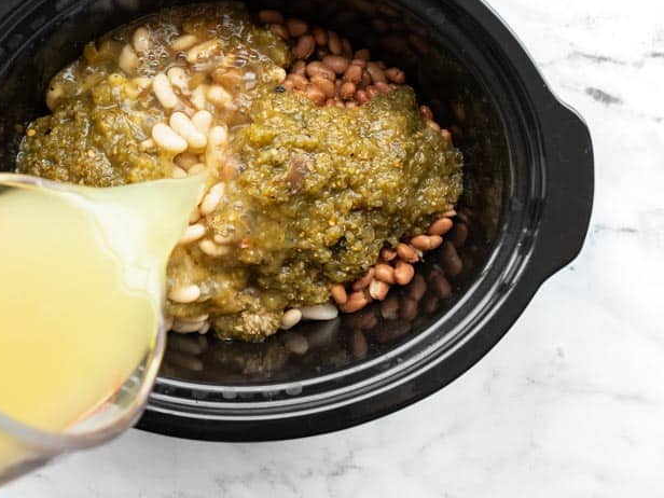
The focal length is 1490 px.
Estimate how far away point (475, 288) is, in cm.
80.2
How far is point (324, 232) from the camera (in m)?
0.816
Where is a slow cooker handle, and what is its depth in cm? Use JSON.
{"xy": [564, 190], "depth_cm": 78.7}
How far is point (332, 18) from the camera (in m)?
0.859
